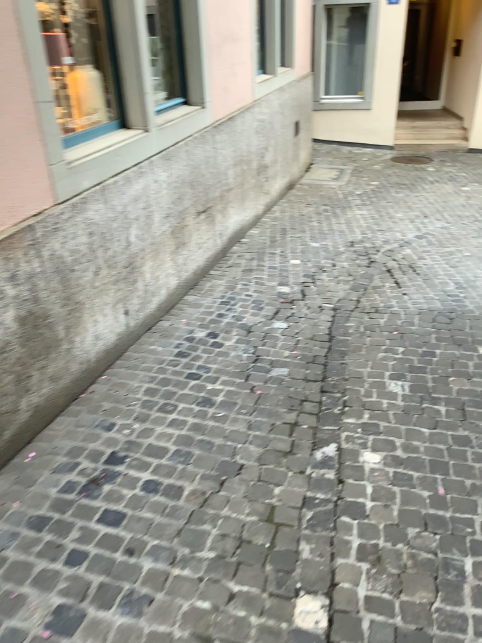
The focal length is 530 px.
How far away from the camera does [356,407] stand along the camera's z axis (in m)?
2.70

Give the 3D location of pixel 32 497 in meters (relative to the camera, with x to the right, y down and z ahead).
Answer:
(-0.81, 0.71, 2.08)

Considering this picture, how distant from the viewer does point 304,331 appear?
352 centimetres

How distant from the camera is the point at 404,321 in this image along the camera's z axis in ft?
11.9

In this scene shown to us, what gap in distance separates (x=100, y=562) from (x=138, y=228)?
1994 millimetres

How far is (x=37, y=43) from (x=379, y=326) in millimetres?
2550

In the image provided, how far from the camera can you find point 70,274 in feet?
8.54

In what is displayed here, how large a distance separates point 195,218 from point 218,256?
586 millimetres

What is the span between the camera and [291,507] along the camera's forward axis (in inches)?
81.4

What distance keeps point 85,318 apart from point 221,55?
8.66 ft

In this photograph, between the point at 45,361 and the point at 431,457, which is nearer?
the point at 431,457

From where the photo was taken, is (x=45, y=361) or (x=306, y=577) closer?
(x=306, y=577)

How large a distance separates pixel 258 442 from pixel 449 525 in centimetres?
86

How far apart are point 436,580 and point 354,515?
368 millimetres

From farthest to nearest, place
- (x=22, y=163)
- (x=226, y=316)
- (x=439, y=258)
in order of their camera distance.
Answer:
(x=439, y=258)
(x=226, y=316)
(x=22, y=163)

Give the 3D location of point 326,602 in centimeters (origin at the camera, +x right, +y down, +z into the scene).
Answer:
(27, 92, 169)

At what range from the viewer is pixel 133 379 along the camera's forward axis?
9.61 ft

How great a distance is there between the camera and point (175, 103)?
4.20 meters

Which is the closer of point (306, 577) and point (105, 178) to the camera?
point (306, 577)

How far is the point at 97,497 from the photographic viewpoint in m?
2.09

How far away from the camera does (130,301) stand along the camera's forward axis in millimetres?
3242

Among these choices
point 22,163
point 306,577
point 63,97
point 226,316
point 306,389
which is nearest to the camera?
point 306,577

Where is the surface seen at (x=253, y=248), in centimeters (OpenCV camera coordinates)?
(13, -61, 496)
